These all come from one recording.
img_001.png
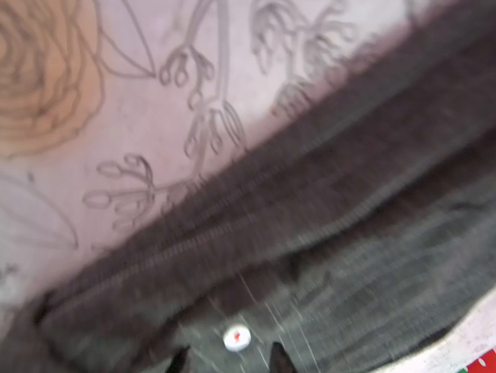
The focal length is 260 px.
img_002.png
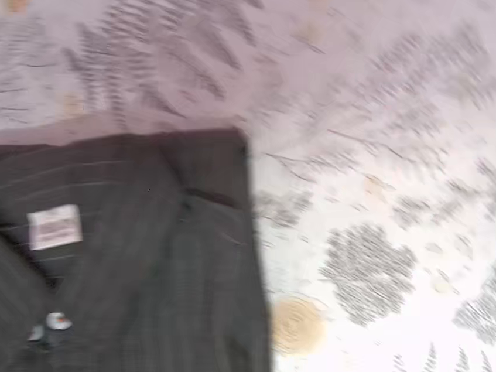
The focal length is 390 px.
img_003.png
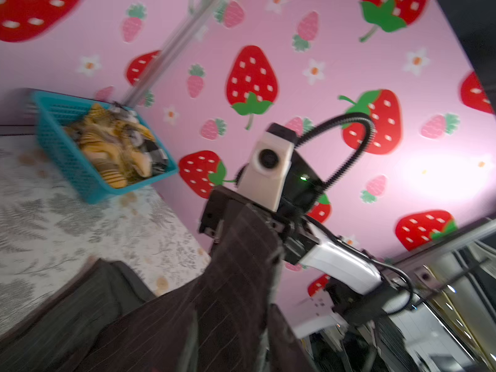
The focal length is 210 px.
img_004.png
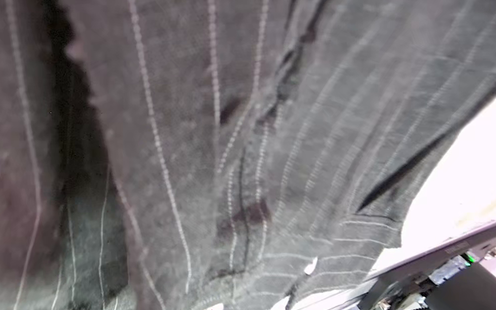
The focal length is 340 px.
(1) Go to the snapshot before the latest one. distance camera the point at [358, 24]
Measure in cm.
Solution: 61.2
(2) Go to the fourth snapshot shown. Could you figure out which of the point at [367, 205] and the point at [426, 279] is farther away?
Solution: point at [426, 279]
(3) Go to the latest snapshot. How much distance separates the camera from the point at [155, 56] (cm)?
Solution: 5.8
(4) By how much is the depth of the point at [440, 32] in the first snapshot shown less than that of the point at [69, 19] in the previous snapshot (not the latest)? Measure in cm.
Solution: 31.4
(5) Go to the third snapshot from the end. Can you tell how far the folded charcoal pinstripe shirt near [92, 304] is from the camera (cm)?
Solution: 23.7
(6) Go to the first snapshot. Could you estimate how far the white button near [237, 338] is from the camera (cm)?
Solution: 9.5
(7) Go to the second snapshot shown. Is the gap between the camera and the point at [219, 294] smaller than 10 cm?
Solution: nope
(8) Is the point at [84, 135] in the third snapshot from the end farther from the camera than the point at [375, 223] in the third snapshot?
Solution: nope
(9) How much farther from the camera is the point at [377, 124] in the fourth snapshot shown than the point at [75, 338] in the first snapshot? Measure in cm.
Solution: 5.7
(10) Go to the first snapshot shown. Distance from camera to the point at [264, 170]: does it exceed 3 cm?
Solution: yep
